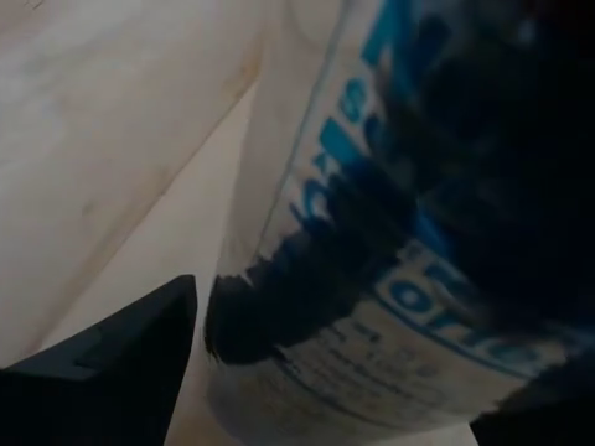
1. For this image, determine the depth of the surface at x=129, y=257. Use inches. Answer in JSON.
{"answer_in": 5.4}
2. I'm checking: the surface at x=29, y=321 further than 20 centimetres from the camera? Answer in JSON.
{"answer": false}
